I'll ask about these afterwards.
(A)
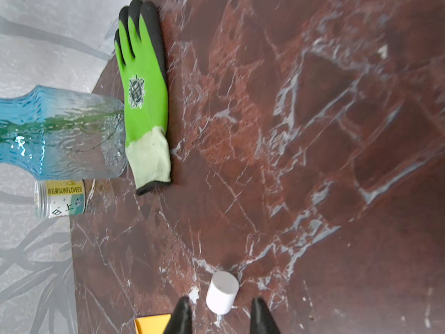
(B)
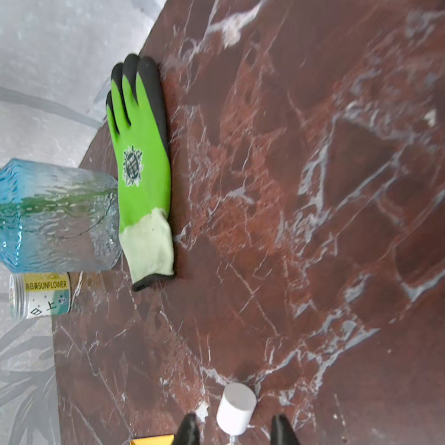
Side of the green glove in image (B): left.
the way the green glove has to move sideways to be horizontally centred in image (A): right.
